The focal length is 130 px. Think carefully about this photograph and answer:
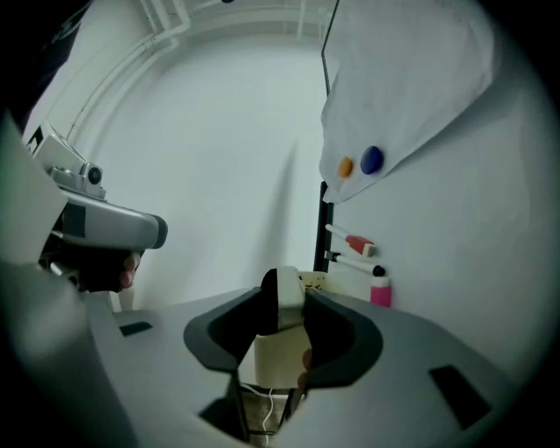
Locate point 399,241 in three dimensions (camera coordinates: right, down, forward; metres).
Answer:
(0.087, 0.014, 0.078)

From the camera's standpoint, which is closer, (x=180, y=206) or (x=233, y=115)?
(x=180, y=206)

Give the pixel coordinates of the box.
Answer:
(276, 363)

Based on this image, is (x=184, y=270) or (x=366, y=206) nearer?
(x=366, y=206)

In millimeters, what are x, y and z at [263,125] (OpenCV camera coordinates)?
(-92, -497, 594)

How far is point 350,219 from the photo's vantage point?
0.512 feet

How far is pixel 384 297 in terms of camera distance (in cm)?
7.8

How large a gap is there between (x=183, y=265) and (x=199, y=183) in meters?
0.393

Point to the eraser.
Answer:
[282, 288]

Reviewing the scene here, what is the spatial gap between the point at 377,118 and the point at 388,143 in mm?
34

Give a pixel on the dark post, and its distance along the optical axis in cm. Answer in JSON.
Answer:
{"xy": [319, 237], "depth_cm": 23.1}

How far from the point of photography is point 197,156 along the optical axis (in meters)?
0.569

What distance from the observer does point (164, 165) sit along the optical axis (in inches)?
22.04

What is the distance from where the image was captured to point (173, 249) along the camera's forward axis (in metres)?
0.521

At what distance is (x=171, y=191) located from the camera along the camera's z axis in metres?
0.547

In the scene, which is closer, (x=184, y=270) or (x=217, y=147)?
(x=184, y=270)

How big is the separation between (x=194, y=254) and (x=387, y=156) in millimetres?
679

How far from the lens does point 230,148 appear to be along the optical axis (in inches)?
22.68

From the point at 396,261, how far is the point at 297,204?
1.604 ft

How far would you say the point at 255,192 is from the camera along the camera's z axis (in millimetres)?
558
